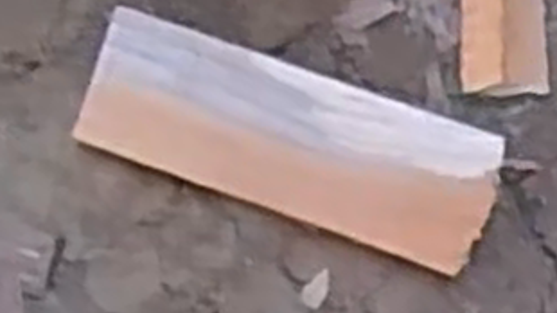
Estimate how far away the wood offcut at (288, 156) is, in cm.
59.6
